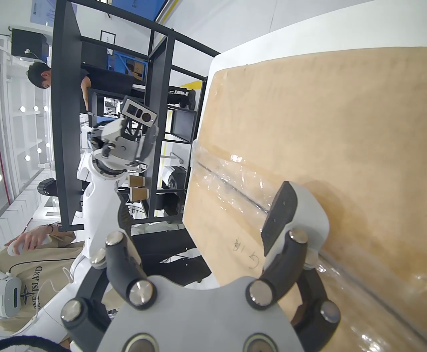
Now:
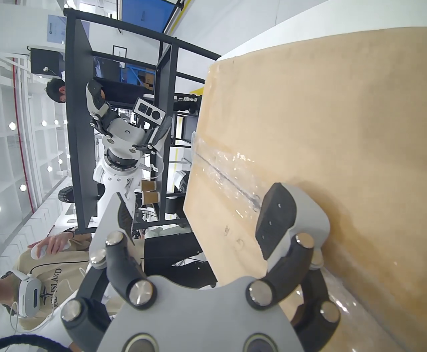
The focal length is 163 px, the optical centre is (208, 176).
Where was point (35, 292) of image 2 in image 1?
[14, 291]
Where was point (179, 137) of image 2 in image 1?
[168, 131]
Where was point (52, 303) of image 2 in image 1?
[35, 303]
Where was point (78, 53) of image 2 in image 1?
[66, 38]
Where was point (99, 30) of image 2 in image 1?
[86, 13]
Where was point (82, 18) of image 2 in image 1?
[73, 1]
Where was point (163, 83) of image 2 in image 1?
[156, 76]
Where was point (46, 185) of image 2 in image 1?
[23, 176]
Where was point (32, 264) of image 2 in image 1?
[11, 262]
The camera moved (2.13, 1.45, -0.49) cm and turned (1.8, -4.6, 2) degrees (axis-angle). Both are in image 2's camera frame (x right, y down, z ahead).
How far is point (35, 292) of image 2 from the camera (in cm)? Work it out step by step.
Match in image 1: (14, 291)
Lens distortion: too large to triangulate
Depth ≈ 62.5 cm
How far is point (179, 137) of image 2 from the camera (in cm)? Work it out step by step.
Match in image 1: (168, 131)
Lens distortion: small
Without the rotation = (168, 131) rotated by (-1.8, 4.6, -2) degrees = (180, 138)
Disparity in x = 180 - 179 = 1 px, too small to triangulate
Depth ≈ 197.6 cm
